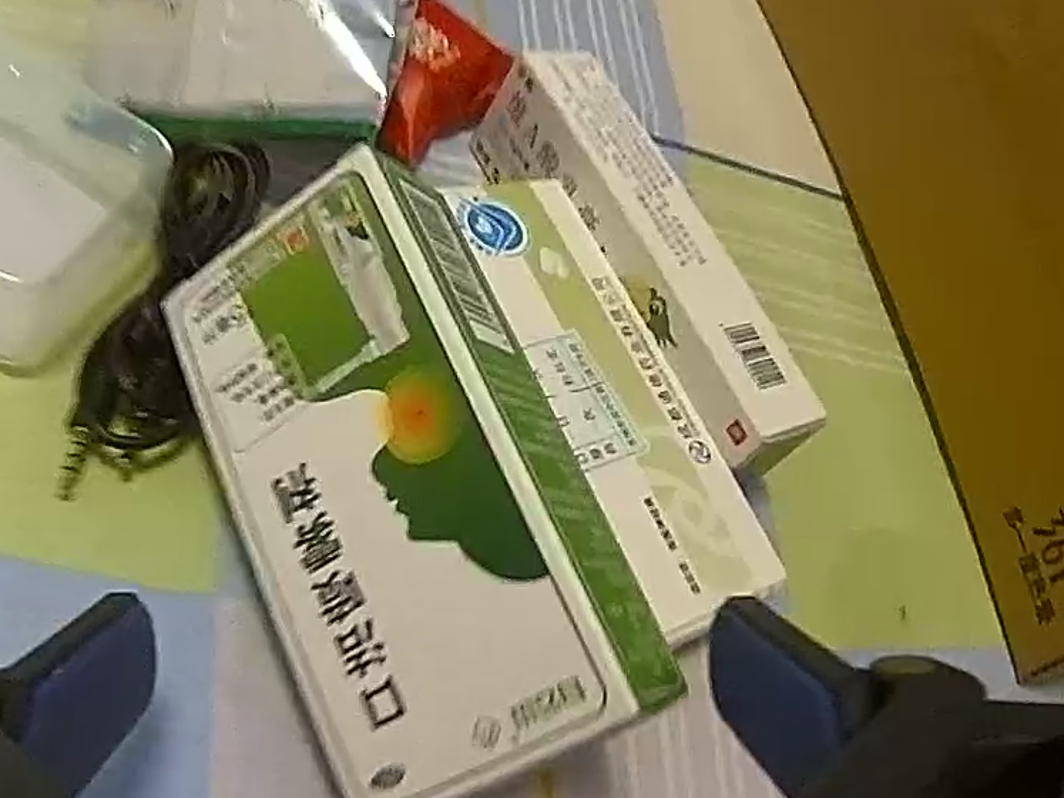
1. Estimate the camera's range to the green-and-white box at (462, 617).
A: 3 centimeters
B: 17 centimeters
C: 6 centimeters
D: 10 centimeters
B: 17 centimeters
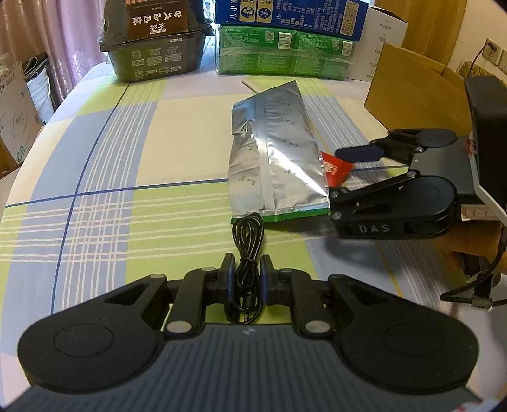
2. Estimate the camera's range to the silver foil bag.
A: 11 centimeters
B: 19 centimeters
B: 19 centimeters
